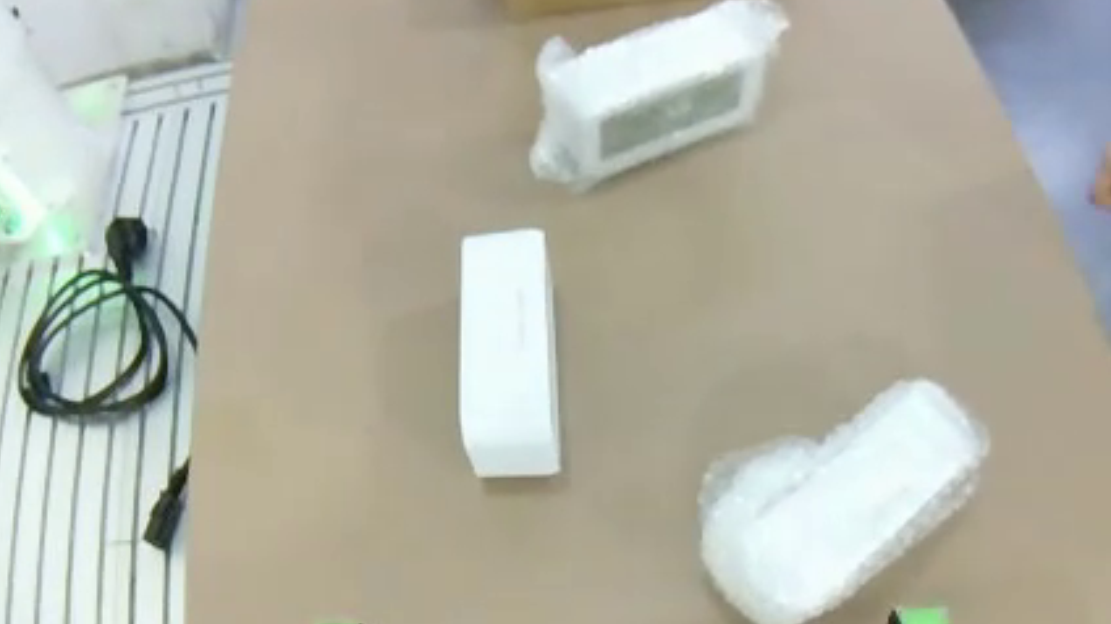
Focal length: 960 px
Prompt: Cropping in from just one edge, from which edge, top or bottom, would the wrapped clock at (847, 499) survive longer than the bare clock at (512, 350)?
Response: top

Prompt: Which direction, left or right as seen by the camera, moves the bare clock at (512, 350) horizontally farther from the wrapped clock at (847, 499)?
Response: left

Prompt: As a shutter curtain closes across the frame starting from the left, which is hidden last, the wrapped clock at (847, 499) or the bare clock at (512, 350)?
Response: the wrapped clock

